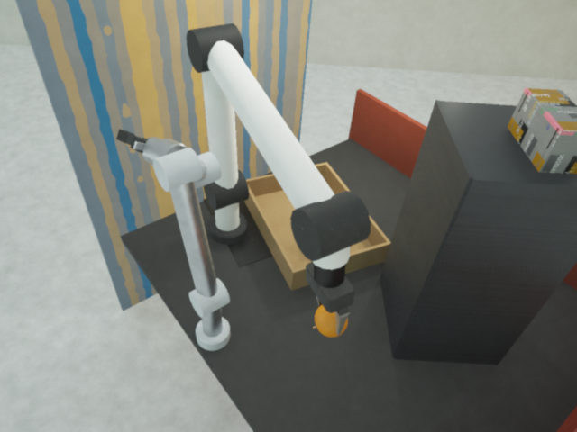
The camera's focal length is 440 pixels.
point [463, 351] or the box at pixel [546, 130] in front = the box at pixel [546, 130]
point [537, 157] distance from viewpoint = 70.9 centimetres
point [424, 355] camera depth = 104.2 centimetres
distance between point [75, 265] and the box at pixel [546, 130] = 208.6 centimetres
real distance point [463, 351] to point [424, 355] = 9.0 centimetres
